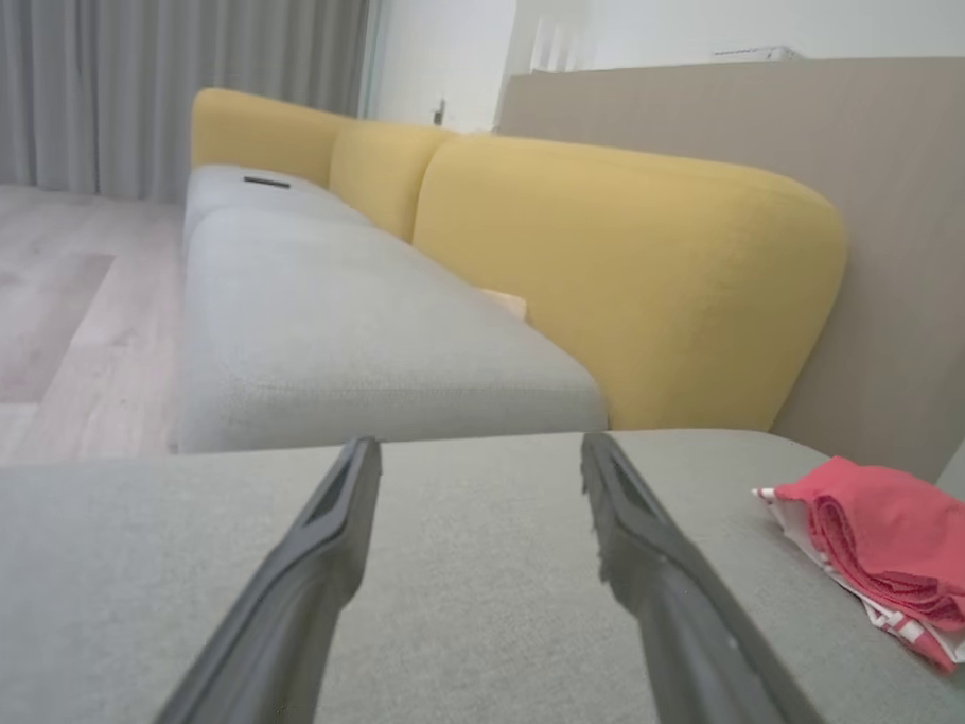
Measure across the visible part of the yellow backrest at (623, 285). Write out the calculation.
Real size ≈ 43.6 cm
Edges: (607, 408), (642, 153)
Size in pixels = √((642 − 607)² + (408 − 153)²) = 257 px
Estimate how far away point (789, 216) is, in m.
0.689
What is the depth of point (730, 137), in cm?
100.3
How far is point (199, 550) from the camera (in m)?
0.268
